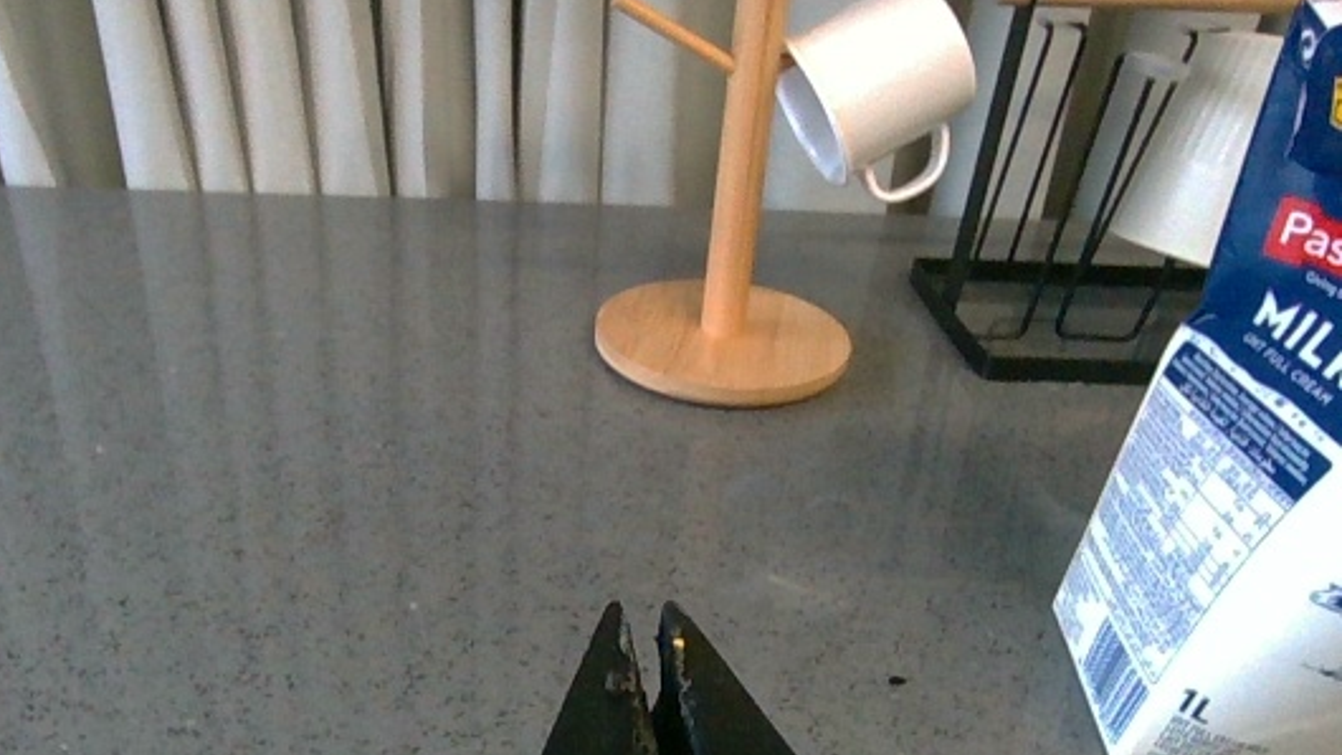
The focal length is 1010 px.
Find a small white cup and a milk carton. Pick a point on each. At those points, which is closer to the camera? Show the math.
Small white cup: at (877, 79), depth ~ 42.2 cm
Milk carton: at (1198, 604), depth ~ 26.0 cm
Depths: 26.0 < 42.2
Closer: milk carton
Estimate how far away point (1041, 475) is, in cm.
42.7
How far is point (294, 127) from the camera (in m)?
0.692
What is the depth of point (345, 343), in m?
0.514
